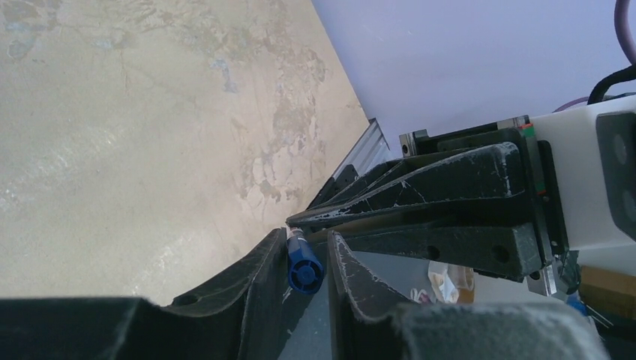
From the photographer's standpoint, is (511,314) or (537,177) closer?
(511,314)

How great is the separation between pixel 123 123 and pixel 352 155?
0.475 meters

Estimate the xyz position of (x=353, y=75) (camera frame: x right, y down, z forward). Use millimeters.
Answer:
(76, -268, 804)

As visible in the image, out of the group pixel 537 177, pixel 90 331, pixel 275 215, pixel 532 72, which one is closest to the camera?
pixel 90 331

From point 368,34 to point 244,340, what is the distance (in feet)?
2.531

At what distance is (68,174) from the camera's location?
0.325 metres

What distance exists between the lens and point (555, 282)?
14.3cm

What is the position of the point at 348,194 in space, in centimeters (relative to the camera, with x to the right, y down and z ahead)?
(1.6, 0.8, 21.0)

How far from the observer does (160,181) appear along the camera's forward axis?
15.64 inches

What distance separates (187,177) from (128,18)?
210mm

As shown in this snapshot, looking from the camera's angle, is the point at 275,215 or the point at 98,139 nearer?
the point at 98,139

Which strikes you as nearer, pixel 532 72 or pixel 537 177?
pixel 537 177

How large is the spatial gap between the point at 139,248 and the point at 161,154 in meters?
0.117

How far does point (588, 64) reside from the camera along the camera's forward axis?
23.11 inches

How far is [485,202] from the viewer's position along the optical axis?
0.144 m

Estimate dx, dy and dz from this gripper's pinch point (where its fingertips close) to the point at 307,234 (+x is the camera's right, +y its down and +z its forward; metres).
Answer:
(-0.001, 0.005, 0.038)

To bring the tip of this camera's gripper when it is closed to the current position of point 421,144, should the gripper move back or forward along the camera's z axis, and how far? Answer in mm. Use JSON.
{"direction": "forward", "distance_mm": 57}

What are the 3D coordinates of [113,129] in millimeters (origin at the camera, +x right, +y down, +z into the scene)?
(-240, -61, 365)

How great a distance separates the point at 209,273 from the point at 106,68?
27.8cm

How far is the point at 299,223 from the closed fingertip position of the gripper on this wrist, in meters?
0.037

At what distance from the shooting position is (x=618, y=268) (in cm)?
245.9

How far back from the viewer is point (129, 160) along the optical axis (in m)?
0.373

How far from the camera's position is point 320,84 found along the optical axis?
0.698m

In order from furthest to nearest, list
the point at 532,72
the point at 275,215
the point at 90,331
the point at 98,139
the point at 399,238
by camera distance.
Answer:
the point at 532,72, the point at 275,215, the point at 98,139, the point at 399,238, the point at 90,331

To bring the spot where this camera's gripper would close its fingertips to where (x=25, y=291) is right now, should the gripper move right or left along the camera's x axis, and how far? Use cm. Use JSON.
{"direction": "left", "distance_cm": 26.0}

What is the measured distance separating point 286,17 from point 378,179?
0.568 meters

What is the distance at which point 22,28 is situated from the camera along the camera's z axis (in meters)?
0.317
